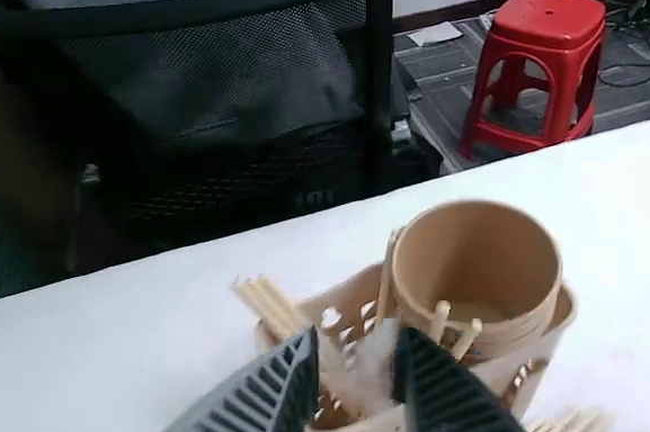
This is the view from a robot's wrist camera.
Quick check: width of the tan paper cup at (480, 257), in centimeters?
approx. 7.3 cm
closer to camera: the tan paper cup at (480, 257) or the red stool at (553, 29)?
the tan paper cup
